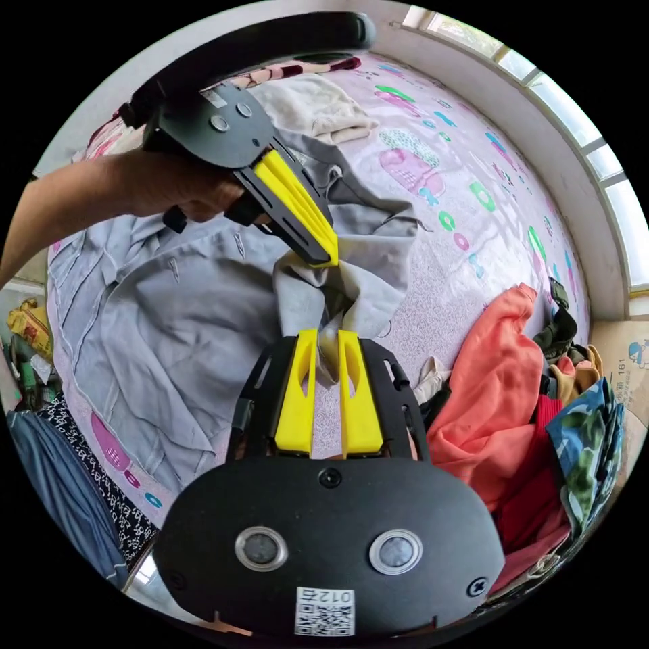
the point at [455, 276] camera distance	286 millimeters
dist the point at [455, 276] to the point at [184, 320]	447 millimeters
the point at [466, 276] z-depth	290 millimeters
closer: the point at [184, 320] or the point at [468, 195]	The point at [184, 320]
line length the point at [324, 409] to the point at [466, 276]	341 millimeters
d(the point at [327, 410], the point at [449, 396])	187 millimeters
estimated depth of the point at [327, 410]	253 millimeters
